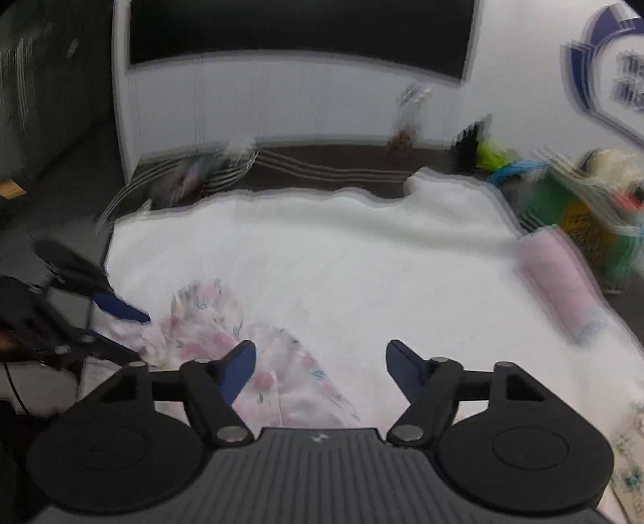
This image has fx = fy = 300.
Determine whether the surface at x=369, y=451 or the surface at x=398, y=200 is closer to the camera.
The surface at x=369, y=451
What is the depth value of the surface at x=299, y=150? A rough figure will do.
~60 centimeters
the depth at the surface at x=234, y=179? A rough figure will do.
~46 centimeters
